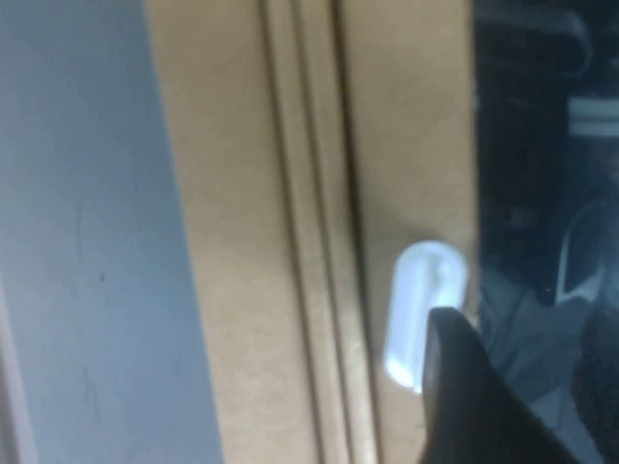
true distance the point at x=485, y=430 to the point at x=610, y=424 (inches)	2.2
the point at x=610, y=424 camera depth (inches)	4.1
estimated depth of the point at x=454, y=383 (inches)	3.1
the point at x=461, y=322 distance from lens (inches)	4.1
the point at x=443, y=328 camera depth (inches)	4.0
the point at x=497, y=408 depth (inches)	2.8
